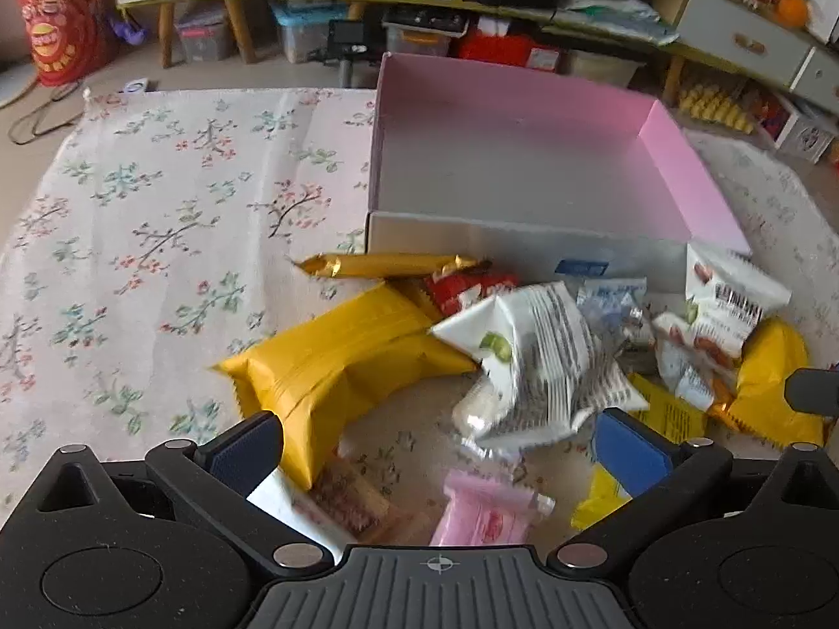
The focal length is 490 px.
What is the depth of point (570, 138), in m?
0.384
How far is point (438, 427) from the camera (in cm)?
22.3
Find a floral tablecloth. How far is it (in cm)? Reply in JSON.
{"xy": [135, 226], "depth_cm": 26.5}
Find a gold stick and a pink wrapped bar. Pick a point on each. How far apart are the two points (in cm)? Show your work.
Gold stick: pixel (389, 264), depth ≈ 23.0 cm
Pink wrapped bar: pixel (485, 511), depth ≈ 18.0 cm
Offset across the image ≈ 11.0 cm
Depth offset = 23.0 - 18.0 = 5.0 cm
Straight-line distance = √(offset across the image² + depth offset²) = √(11.0² + 5.0²) = 12.1 cm
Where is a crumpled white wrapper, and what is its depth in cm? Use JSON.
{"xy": [545, 363], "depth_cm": 17.9}
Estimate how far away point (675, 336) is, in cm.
25.7
